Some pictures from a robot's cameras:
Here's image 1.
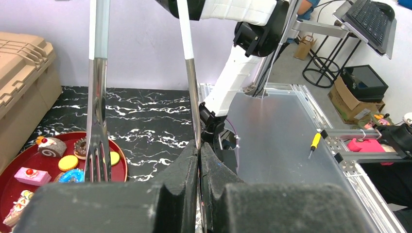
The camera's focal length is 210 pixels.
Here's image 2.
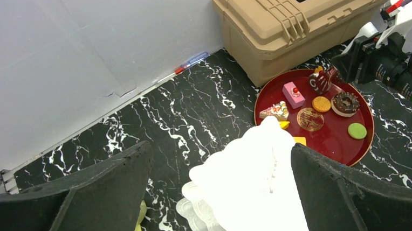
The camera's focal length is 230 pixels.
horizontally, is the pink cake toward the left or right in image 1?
left

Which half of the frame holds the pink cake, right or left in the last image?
right

